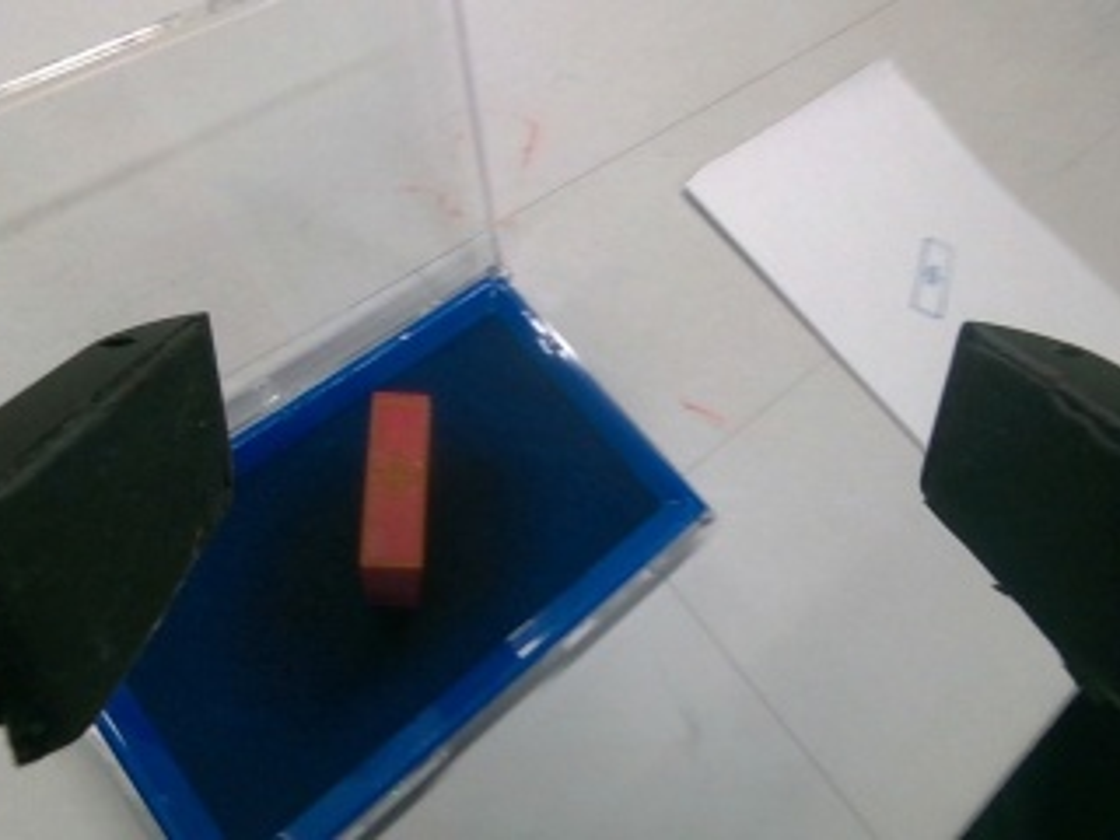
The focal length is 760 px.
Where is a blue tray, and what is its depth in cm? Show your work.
Location: (295, 694)
Edges: (131, 775), (586, 376)
Apparent size = √((586 − 131)² + (775 − 376)²) = 605 px
Real size ≈ 13.1 cm
Distance from the camera = focal length × real size ÷ apparent size = 760 × 13.1 ÷ 605 = 16.5 cm
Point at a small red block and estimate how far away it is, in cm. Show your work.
Location: (383, 579)
Edges: (389, 602), (400, 393)
Apparent size = √((400 − 389)² + (602 − 393)²) = 209 px
Real size ≈ 4.3 cm
Distance from the camera = focal length × real size ÷ apparent size = 760 × 4.3 ÷ 209 = 15.6 cm
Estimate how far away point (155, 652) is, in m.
0.16
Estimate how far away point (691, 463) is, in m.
0.21
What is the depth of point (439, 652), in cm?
16.4
